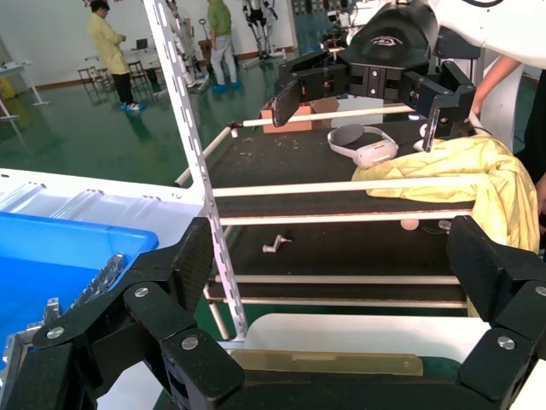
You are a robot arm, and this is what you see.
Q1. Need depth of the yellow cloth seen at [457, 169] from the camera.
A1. 1.10 m

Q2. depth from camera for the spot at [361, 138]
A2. 1.60 m

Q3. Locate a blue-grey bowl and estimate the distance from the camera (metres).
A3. Not in frame

